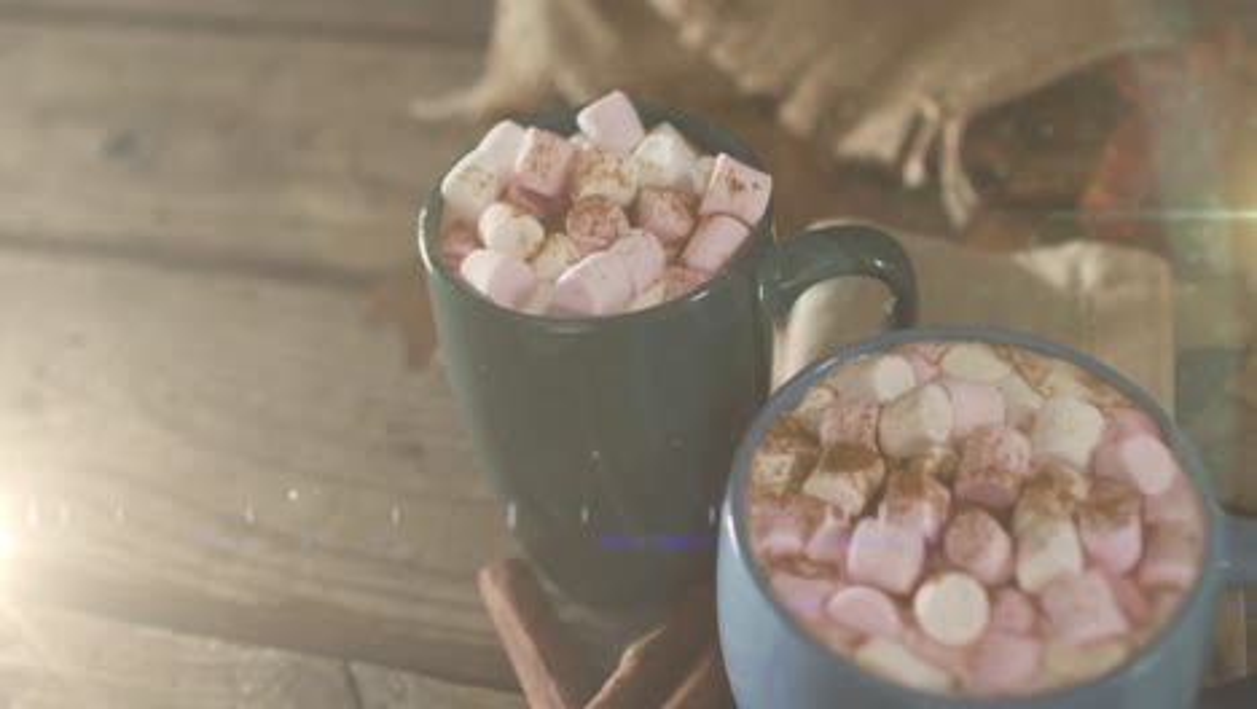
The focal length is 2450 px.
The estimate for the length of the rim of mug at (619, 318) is 0.09 m.
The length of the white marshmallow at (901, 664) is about 0.02 m.
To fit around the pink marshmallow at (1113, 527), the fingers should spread 0.02 m.
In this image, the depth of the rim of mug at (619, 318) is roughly 0.56 m.
